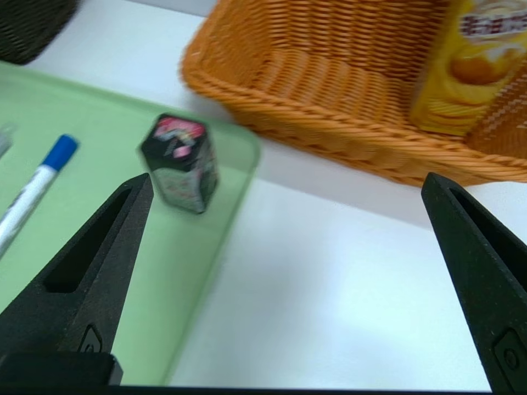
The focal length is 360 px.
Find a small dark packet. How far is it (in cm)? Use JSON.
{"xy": [178, 146], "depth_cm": 25.3}
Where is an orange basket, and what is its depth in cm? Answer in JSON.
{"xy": [309, 65], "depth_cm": 39.9}
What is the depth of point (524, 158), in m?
0.26
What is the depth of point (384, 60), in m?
0.39
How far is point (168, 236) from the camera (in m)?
0.31
